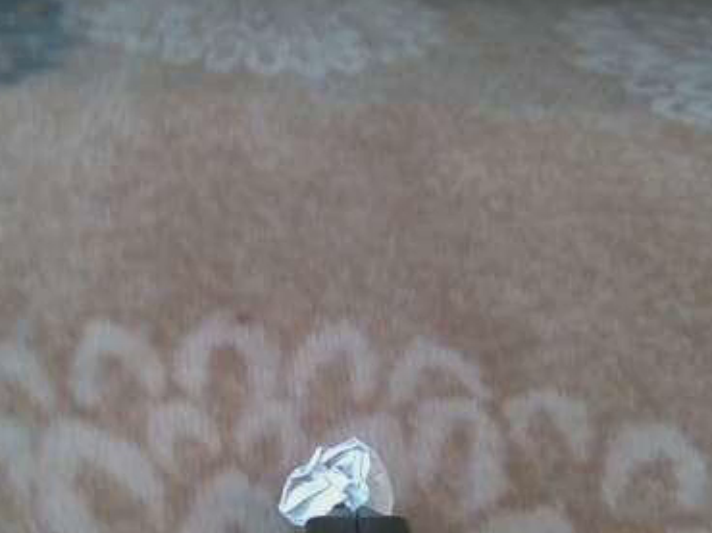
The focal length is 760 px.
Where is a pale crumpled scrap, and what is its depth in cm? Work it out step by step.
Location: (333, 474)
Edge pixels: (283, 488), (387, 474)
Apparent size = √((387 - 283)² + (488 - 474)²) = 105 px
Real size ≈ 3.3 cm
Distance from the camera = focal length · real size / apparent size = 760 · 3.3 / 105 = 23.9 cm
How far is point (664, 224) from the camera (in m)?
0.418
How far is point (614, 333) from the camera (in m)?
0.333
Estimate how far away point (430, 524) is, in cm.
24.2
